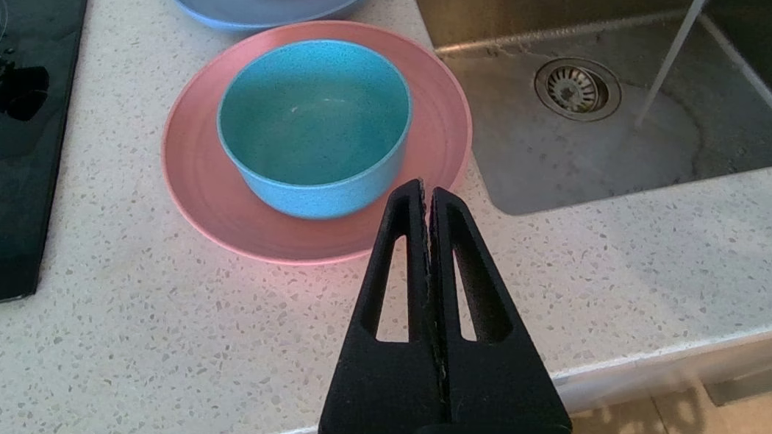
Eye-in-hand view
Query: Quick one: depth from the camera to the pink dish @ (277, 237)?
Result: Roughly 27.0 centimeters.
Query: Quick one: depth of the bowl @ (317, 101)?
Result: Roughly 31.9 centimeters.
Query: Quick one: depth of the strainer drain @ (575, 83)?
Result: Roughly 64.6 centimeters.
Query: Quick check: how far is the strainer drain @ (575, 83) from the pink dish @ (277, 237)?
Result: Roughly 53.2 centimeters.
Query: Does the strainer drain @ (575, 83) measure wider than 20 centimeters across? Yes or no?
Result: No.
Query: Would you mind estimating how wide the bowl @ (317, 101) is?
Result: Roughly 10.3 centimeters.
